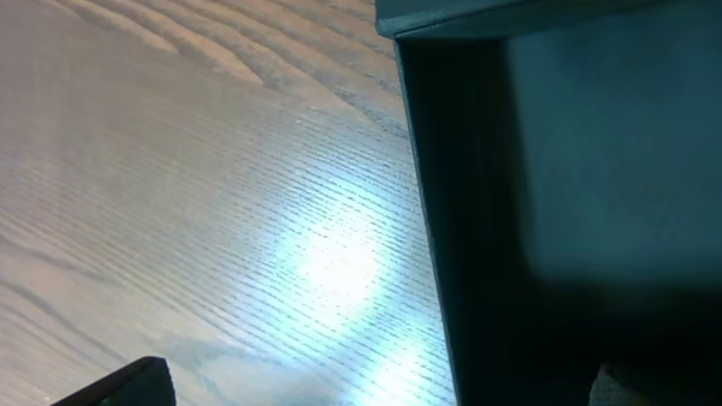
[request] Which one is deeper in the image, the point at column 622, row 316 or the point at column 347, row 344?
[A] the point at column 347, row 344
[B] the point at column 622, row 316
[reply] [A]
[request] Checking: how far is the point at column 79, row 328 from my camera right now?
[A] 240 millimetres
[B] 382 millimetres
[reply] [B]
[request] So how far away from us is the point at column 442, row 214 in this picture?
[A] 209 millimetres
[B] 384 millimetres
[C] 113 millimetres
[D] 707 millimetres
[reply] [A]
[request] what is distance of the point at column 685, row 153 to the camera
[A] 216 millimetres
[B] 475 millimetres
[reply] [A]
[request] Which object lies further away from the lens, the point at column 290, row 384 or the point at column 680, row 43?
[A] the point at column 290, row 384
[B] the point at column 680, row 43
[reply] [A]
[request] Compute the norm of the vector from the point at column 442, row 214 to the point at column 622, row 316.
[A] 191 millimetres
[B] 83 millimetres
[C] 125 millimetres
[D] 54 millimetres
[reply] [C]
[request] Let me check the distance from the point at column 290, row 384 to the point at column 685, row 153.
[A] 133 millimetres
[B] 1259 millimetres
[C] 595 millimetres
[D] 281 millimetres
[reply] [D]
